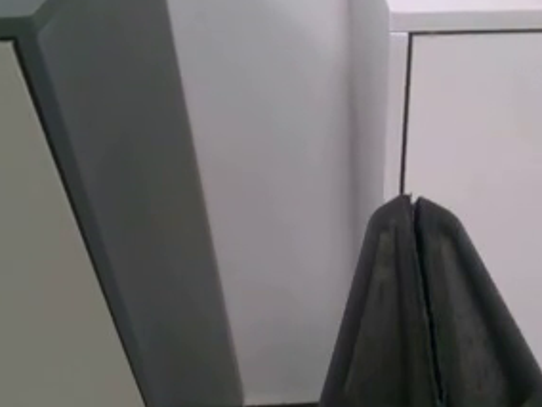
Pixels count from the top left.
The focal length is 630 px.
| the spot at (8, 107) camera range | 31 cm |
| the spot at (304, 169) vs the spot at (136, 178) nearer camera | the spot at (136, 178) |
| spatial distance the spot at (8, 107) to the spot at (25, 241) | 8 cm |
| larger camera distance the spot at (281, 390) or the spot at (25, 241) | the spot at (281, 390) |
| the spot at (285, 386) depth from viewpoint | 86 cm |
| the spot at (500, 149) depth (from camera) | 30 cm |
